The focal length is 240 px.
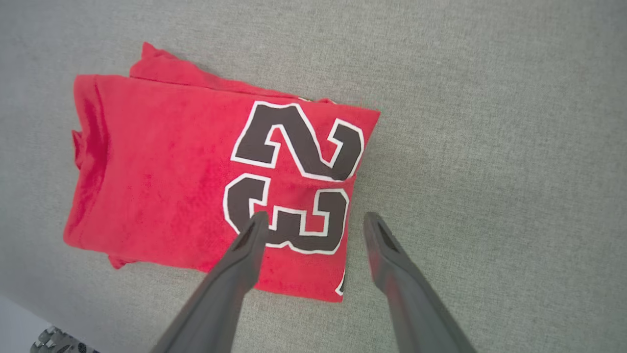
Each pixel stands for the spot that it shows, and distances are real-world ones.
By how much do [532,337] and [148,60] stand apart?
1.108ft

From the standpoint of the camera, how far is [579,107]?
0.525 ft

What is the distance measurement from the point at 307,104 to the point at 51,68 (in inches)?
12.13

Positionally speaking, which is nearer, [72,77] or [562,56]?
[562,56]

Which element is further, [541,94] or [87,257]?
[87,257]

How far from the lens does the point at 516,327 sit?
0.153 m

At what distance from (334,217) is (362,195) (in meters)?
0.041

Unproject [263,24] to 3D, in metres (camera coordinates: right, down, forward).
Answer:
(-0.044, -0.144, 0.204)

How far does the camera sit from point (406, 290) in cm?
7.0

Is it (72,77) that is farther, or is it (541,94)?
(72,77)

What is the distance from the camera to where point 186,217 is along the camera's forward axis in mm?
166

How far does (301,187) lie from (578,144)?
0.191 metres

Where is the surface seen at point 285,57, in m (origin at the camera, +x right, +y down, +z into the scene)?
(-0.024, -0.111, 0.195)

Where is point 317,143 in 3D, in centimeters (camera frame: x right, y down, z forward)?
(0.1, -2.9, 13.9)

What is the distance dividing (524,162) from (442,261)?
0.286ft

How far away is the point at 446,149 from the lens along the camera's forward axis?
16.9cm

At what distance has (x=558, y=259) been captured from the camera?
6.02 inches

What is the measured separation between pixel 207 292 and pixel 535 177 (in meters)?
0.205

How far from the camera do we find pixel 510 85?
0.550ft

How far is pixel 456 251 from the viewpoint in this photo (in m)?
0.164

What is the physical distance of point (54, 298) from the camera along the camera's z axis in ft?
0.743
